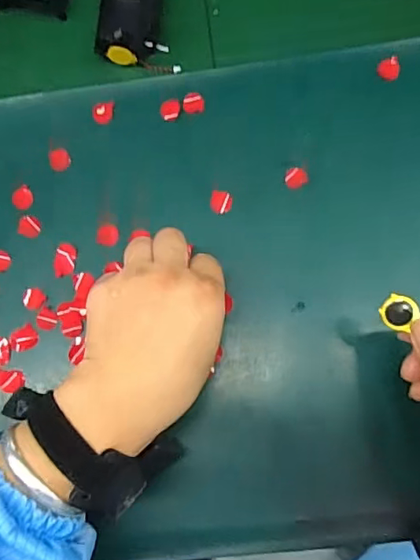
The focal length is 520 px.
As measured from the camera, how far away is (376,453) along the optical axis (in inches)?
13.92

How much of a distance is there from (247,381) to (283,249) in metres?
0.10

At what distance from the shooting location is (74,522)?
27.4 centimetres

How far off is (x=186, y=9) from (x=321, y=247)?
233 mm

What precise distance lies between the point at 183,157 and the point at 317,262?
130 millimetres

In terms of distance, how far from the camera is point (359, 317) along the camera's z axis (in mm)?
372

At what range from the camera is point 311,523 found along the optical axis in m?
0.34

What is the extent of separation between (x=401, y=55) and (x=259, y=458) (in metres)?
0.32

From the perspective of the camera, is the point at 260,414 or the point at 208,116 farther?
the point at 208,116

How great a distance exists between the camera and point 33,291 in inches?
15.18

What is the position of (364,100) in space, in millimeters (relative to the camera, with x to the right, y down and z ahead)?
(117, -136, 405)

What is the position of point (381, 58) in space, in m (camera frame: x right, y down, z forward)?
(0.132, -0.170, 0.414)

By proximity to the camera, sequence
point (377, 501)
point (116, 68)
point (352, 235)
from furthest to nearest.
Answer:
point (116, 68) > point (352, 235) > point (377, 501)

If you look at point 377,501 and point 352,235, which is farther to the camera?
point 352,235

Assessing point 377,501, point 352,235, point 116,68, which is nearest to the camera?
point 377,501

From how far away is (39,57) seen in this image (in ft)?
1.44

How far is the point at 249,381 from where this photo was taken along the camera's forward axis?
14.45 inches

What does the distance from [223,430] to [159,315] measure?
124 mm

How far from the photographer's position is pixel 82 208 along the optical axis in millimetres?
399

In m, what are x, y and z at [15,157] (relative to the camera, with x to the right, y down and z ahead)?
(-0.154, -0.096, 0.405)

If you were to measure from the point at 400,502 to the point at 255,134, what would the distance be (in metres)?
0.28

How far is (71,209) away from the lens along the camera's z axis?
1.313ft

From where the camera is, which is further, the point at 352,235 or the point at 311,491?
the point at 352,235
